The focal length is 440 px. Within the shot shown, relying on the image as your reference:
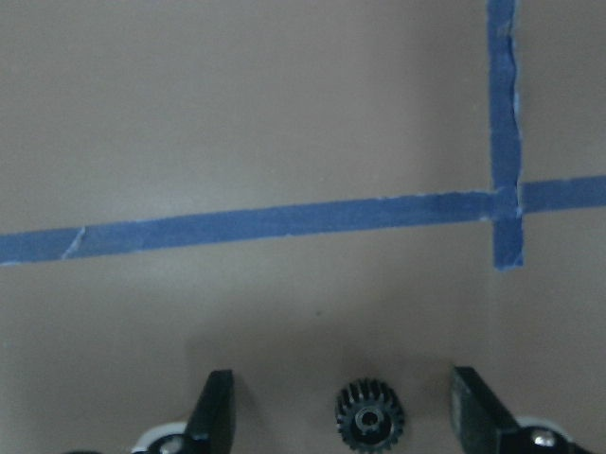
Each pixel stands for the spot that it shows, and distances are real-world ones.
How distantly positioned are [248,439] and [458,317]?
0.083 meters

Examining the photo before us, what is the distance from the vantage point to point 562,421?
0.497ft

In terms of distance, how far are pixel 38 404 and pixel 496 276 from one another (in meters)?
0.160

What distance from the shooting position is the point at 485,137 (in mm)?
138

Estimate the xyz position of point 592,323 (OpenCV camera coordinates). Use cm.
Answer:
(9.6, 3.2, 14.7)

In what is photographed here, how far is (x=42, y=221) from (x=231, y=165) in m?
0.063

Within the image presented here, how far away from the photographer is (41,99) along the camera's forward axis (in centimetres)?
13.5

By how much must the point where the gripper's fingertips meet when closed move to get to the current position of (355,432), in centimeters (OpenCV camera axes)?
(0.4, 0.9, -1.7)

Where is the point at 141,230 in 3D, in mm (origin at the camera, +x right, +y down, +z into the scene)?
(-53, 0, 141)

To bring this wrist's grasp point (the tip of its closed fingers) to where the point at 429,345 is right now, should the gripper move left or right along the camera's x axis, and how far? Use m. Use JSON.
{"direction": "right", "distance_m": 0.029}

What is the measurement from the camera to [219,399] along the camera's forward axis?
13.1 cm

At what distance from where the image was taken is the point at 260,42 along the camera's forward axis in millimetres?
134

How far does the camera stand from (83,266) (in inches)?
5.60

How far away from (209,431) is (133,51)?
113 mm

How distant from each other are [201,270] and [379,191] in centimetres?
6.3

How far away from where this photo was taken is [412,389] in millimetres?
149

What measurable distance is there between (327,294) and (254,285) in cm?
2.4

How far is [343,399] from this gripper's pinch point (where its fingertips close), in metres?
0.014

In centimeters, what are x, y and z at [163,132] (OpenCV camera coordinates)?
(-4.4, -3.0, 13.7)

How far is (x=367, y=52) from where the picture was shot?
13.4 cm

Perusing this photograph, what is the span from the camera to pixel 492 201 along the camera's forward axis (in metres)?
0.141
